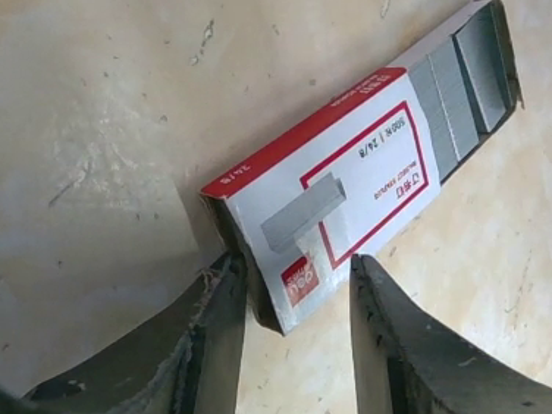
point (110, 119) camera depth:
5.1 in
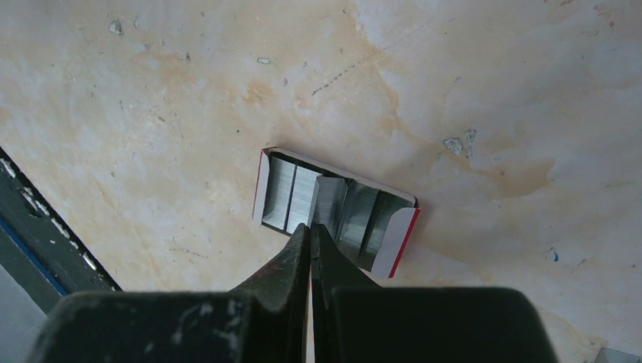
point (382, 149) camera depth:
5.4 in
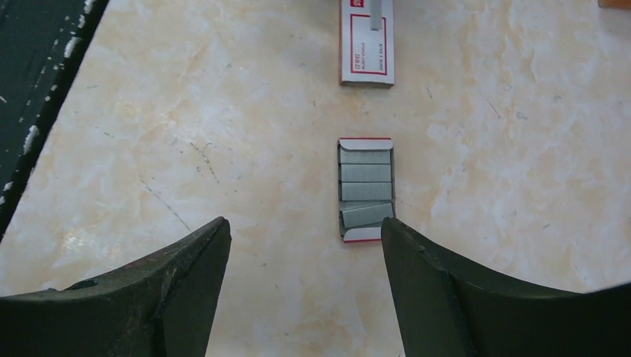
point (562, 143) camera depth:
10.3 in
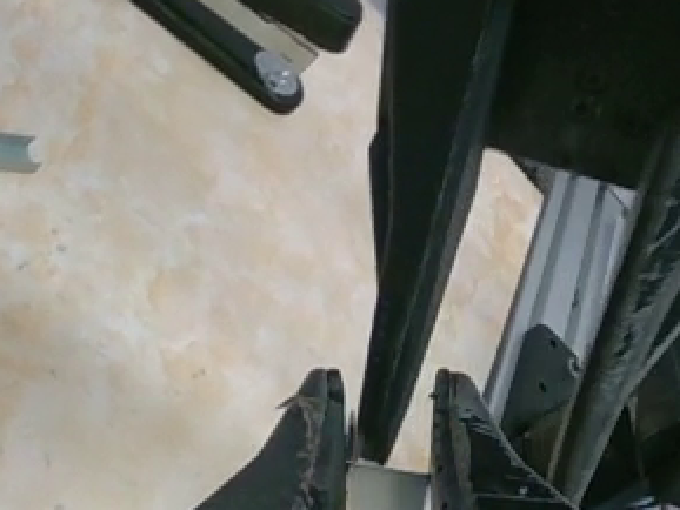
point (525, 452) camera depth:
20.6 in
